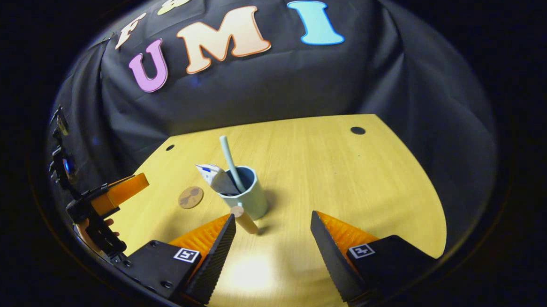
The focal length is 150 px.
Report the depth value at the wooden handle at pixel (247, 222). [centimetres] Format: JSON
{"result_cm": 20.4}
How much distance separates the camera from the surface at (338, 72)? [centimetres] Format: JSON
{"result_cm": 47.2}
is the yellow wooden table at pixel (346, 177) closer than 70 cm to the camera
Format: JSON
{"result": true}
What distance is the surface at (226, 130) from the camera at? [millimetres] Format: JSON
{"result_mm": 659}
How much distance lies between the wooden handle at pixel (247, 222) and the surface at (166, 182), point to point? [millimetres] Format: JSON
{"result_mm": 390}
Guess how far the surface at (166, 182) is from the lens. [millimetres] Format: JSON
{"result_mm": 418}
